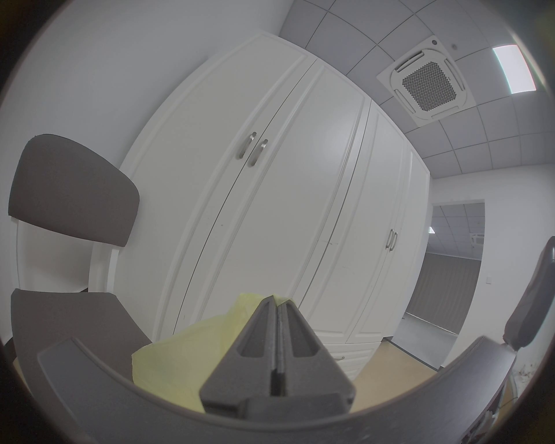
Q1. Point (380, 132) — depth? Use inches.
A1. 25.2

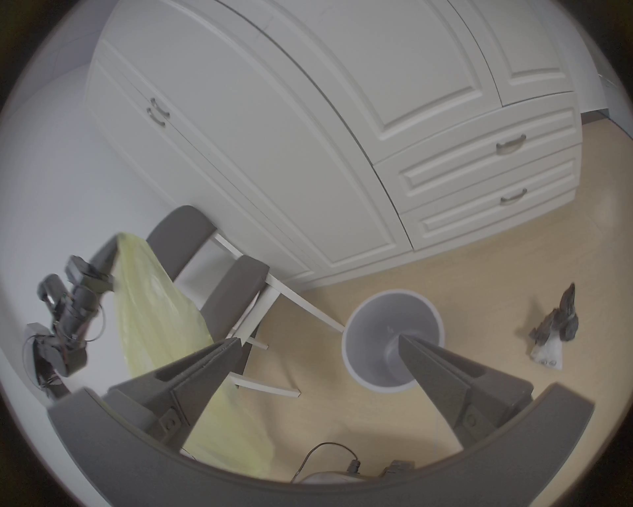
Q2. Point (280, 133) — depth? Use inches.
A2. 15.1

